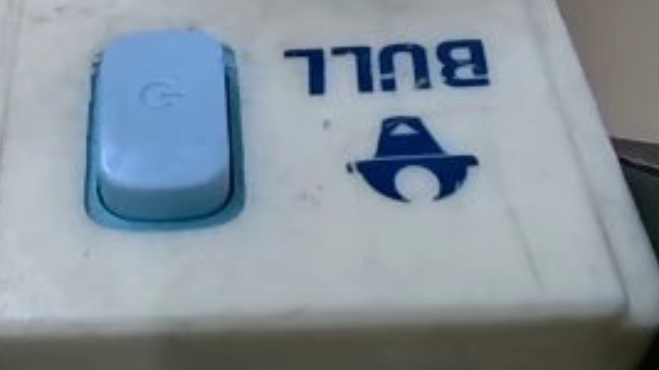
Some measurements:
Tell me how wide the blue end switch is. -> 0.012 m
